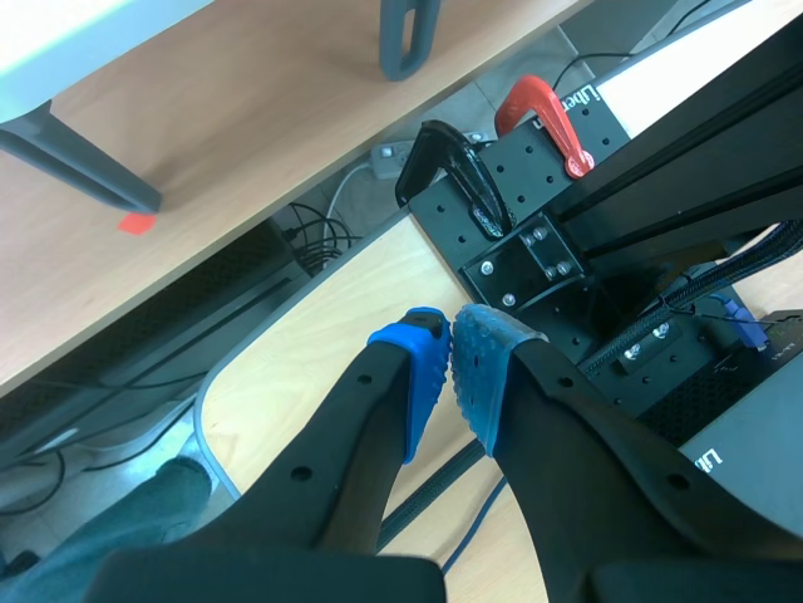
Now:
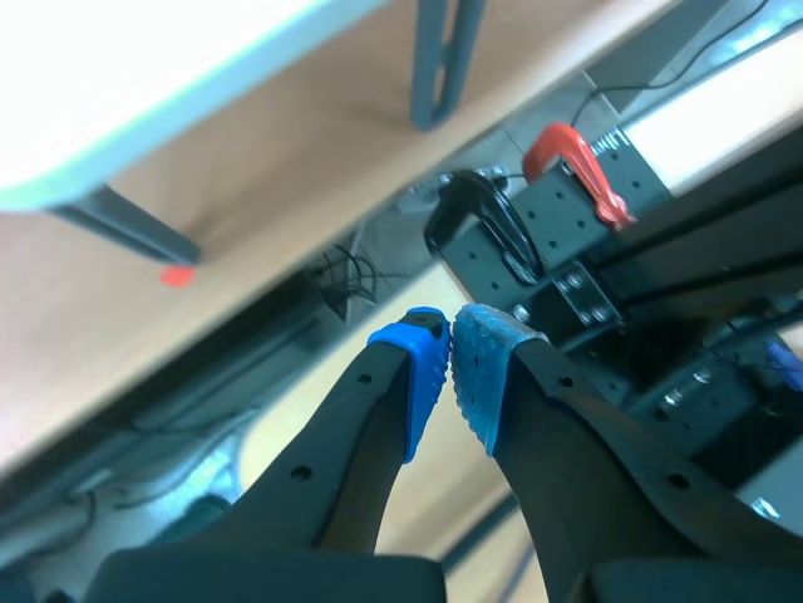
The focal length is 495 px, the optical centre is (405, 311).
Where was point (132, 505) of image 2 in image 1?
[104, 467]
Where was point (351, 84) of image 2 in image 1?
[320, 29]
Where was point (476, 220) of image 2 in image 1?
[444, 174]
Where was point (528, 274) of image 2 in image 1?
[495, 228]
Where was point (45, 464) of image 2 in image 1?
[6, 419]
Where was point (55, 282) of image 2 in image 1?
[8, 227]
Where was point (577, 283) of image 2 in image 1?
[542, 235]
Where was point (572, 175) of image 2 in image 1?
[542, 129]
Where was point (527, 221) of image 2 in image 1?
[495, 175]
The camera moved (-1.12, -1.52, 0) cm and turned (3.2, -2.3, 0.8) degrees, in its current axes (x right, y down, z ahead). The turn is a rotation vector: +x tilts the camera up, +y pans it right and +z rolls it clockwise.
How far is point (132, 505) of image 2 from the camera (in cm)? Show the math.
Match in image 1: (104, 467)
Lens distortion: small
Without the rotation = (104, 467) rotated by (-3.2, 2.3, -0.8) degrees = (127, 498)
Parallax in y = 498 - 505 = -7 px, too small to triangulate
Estimated depth ≈ 101.1 cm
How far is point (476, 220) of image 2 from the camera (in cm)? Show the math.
Match in image 1: (444, 174)
Lens distortion: small
Without the rotation = (444, 174) rotated by (-3.2, 2.3, -0.8) degrees = (462, 202)
Parallax in y = 202 - 220 = -18 px
Pixels from centre = 202 - 311 = -109 px
Depth = (focal length * move down - pixels from centre * move ahead) / parallax = (495 * (-1.52) - (-109) * 0) / (-18) = (-752.4 - 0) / (-18) = -752.4 / (-18) = 41.8 cm
